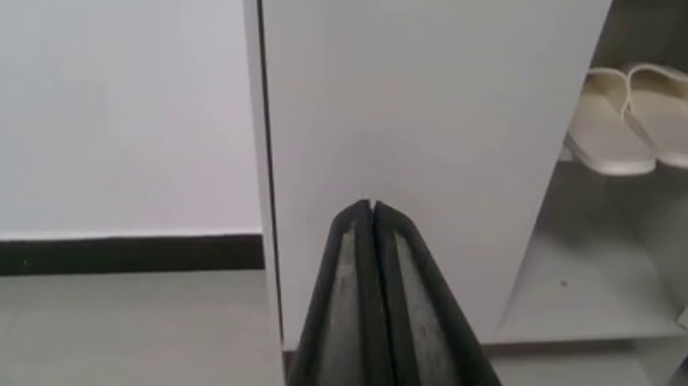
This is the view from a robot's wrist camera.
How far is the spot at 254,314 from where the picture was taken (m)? 0.767 m
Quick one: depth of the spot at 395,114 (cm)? 41.7 cm
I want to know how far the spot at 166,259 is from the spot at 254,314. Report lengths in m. 0.152 m
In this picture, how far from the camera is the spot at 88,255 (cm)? 78.0 cm
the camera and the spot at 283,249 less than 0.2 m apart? no
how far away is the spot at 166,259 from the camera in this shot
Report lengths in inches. 31.3 in
